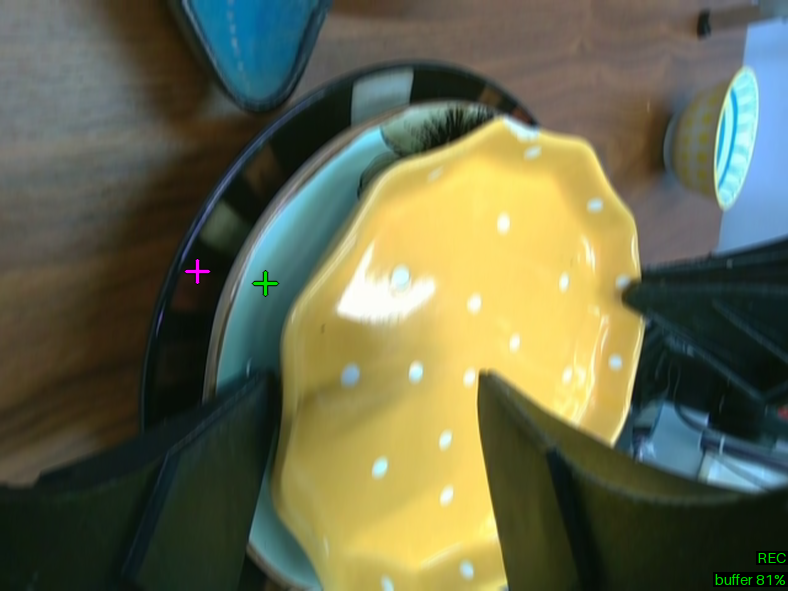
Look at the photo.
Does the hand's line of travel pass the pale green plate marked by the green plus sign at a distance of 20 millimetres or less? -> No.
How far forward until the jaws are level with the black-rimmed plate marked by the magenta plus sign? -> 11 millimetres.
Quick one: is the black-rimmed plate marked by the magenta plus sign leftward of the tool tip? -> Yes.
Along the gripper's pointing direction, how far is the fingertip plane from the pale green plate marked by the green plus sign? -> 12 millimetres.
